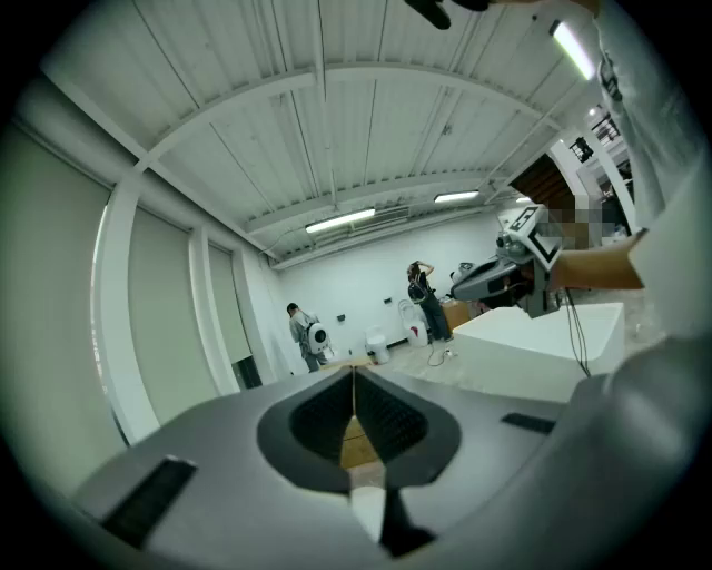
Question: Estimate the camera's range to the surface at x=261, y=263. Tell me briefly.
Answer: The surface at x=261, y=263 is at a depth of 2.95 metres.

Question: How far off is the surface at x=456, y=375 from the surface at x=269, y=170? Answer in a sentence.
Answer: The distance of the surface at x=269, y=170 from the surface at x=456, y=375 is about 3.24 metres.

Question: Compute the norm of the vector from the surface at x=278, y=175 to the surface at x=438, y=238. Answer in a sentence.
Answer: The distance of the surface at x=278, y=175 from the surface at x=438, y=238 is about 3.90 metres.

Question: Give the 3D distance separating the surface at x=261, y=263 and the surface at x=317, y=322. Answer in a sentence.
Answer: The vector from the surface at x=261, y=263 to the surface at x=317, y=322 has a length of 1.66 metres.

